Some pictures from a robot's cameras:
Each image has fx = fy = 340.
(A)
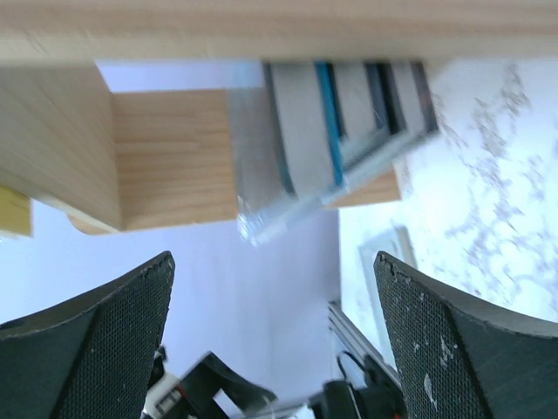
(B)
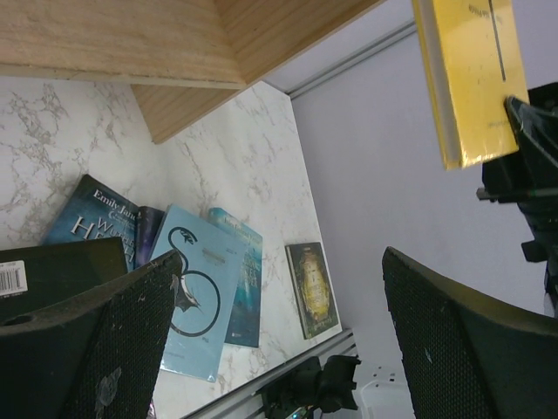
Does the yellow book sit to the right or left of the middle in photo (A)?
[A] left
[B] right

A

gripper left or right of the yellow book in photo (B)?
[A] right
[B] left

B

